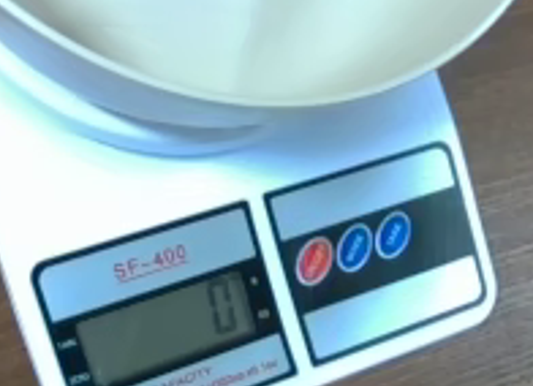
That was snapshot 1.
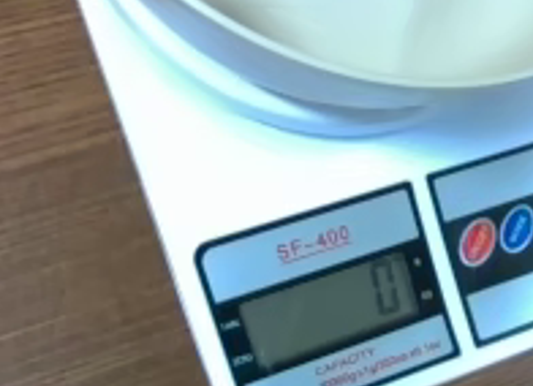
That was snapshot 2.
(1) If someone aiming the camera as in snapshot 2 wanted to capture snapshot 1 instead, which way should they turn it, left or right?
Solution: right
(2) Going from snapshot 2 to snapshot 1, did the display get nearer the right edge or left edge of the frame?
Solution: left edge
